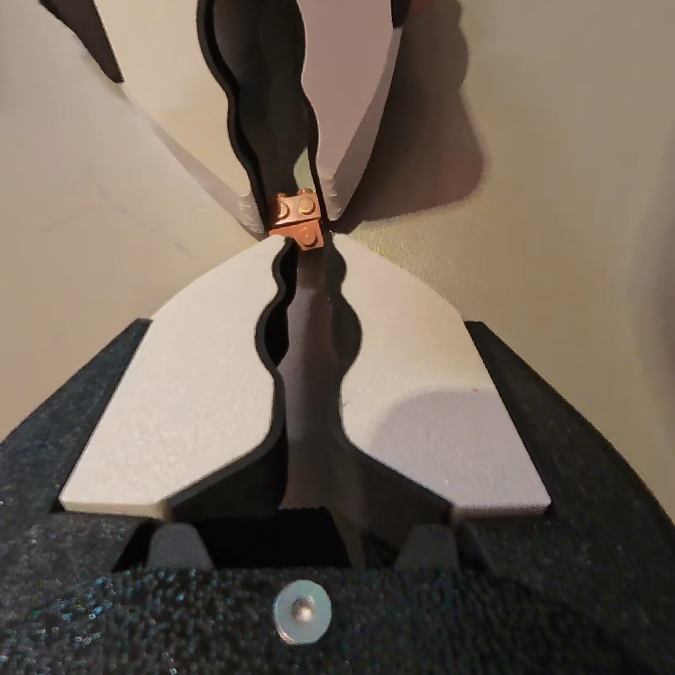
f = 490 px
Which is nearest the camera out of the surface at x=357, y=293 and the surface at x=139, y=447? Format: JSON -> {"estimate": "surface at x=139, y=447"}
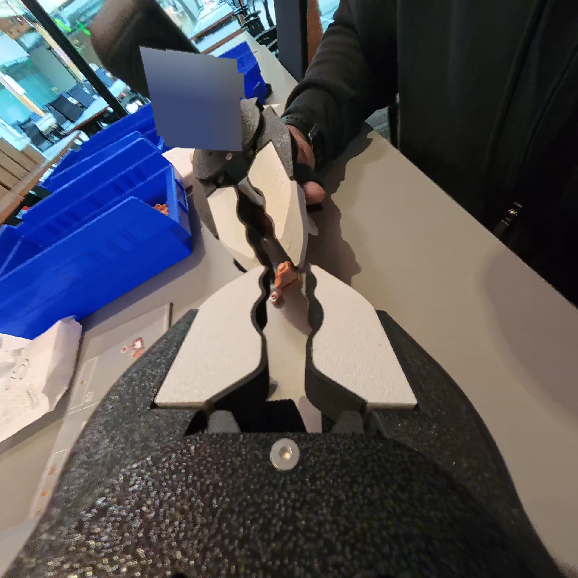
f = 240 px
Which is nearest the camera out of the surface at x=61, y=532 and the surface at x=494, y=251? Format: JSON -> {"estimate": "surface at x=61, y=532"}
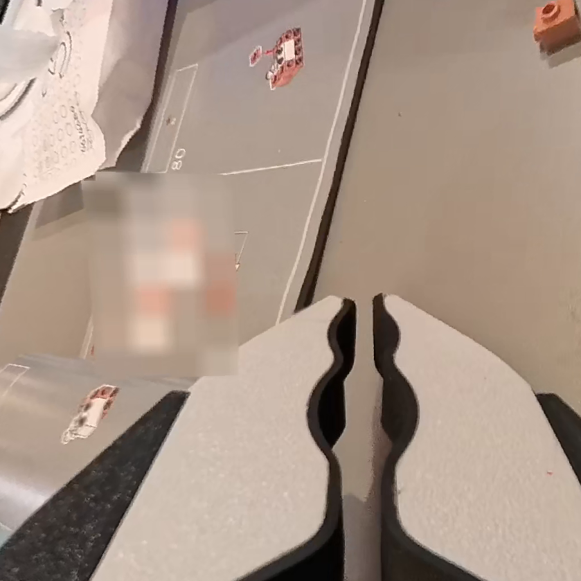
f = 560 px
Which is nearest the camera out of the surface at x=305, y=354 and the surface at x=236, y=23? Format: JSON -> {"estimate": "surface at x=305, y=354"}
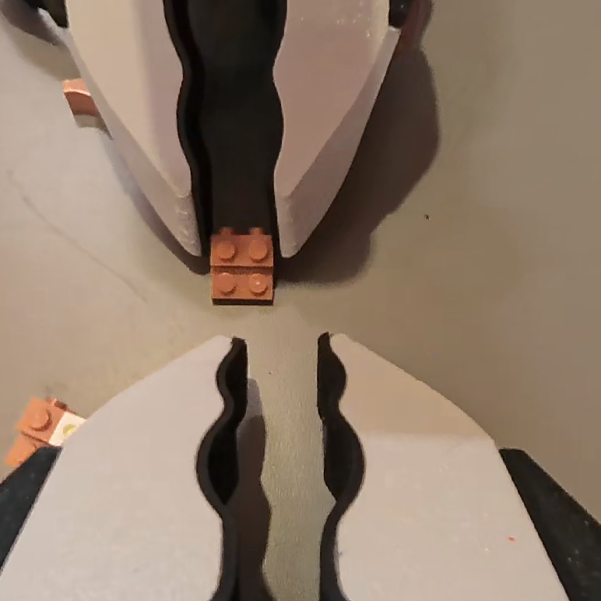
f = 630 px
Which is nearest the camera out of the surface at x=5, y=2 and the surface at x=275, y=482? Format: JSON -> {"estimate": "surface at x=275, y=482"}
